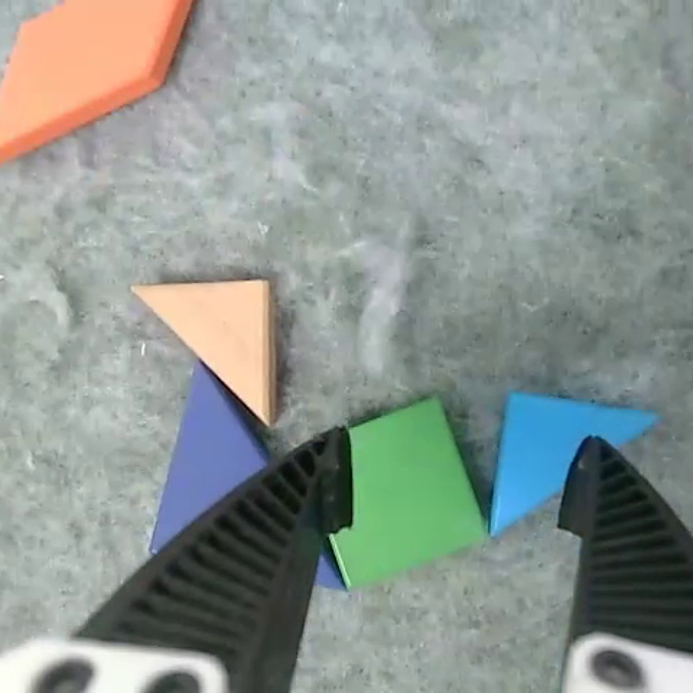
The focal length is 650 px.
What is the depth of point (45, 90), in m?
0.17
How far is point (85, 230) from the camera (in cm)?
17.5
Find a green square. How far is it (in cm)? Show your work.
Location: (415, 506)
Opposite edges: (367, 422), (418, 563)
Size in the image = √((418 - 367)² + (563 - 422)²) = 150 px
Actual size ≈ 3.7 cm
Depth = focal length · actual size / size in the image = 650 · 3.7 / 150 = 16.0 cm
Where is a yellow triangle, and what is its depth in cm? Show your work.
Location: (223, 318)
Opposite edges: (199, 358), (269, 287)
Size in the image = √((269 - 199)² + (358 - 287)²) = 100 px
Actual size ≈ 2.5 cm
Depth = focal length · actual size / size in the image = 650 · 2.5 / 100 = 16.2 cm
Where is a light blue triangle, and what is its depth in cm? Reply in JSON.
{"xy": [543, 433], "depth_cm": 15.8}
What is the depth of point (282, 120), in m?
0.17
